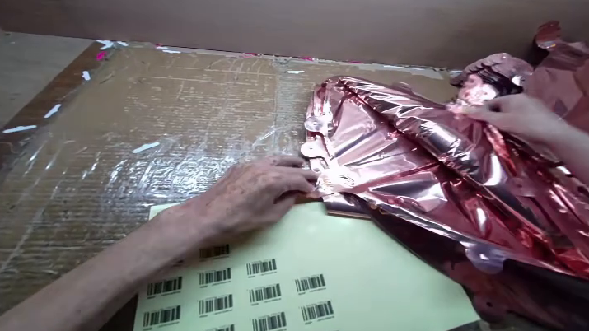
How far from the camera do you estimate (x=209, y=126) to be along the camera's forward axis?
370 mm

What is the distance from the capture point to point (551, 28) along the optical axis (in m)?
0.420

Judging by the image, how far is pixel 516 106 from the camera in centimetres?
32.1

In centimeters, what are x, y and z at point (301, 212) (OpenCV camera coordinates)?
(0.9, 6.6, 32.1)

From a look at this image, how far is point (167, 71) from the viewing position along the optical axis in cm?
41.1

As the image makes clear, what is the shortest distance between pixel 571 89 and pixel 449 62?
0.710 feet

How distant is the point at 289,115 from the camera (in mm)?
401

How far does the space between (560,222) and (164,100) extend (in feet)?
1.758

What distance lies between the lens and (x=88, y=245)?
28.4 cm

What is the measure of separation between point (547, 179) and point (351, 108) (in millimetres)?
269

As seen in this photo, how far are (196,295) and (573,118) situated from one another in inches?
25.98

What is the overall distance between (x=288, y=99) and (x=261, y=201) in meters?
0.253

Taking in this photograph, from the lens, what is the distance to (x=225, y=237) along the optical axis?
0.248 meters

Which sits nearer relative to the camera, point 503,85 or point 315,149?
point 315,149

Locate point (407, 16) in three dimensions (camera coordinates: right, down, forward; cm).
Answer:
(22.0, -37.8, 42.7)

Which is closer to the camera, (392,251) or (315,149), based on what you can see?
(392,251)

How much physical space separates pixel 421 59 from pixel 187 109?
0.512 metres

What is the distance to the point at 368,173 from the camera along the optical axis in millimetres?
346

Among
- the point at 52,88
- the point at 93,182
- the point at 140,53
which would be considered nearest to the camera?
the point at 93,182

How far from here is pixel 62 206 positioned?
0.972ft

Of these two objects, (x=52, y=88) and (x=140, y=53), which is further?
(x=140, y=53)

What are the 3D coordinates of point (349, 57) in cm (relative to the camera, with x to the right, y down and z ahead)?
(12.5, -31.9, 52.8)

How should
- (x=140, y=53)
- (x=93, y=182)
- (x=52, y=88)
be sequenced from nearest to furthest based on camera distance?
1. (x=93, y=182)
2. (x=52, y=88)
3. (x=140, y=53)
